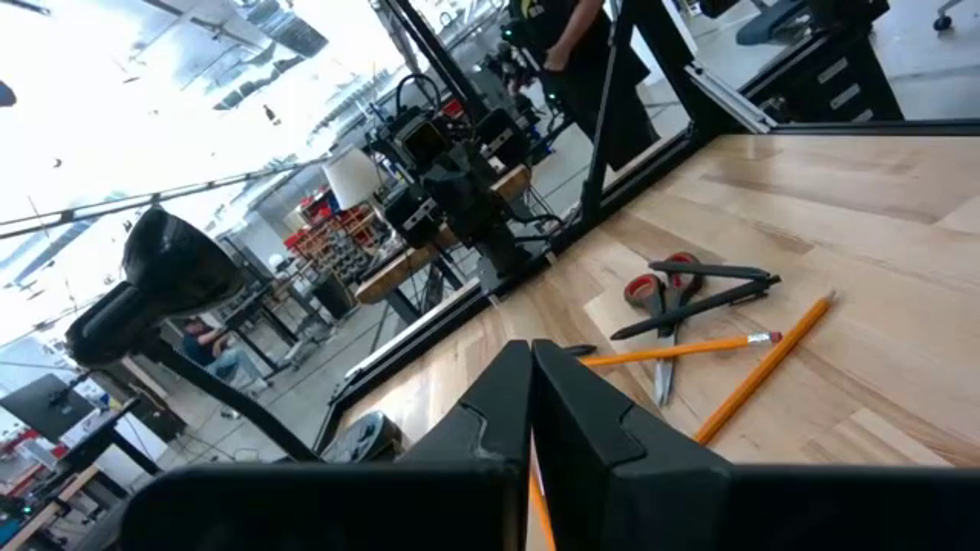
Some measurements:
Input: How much left-right adjustment before the fingers are lined up with the scissors? Answer in cm.
Output: right: 14.4
Input: How much left-right adjustment before the fingers are lined up with the pencil at (x=723, y=414)? Answer in cm.
Output: right: 13.6
Input: vertical offset, wrist-cam image, gripper line to the pencil at (x=723, y=414)
Answer in cm.
Output: down: 13.3
Input: In the approach direction, what's the distance between the fingertips and the pencil at (x=723, y=414)? Answer in cm. Number only.
Output: 17.1
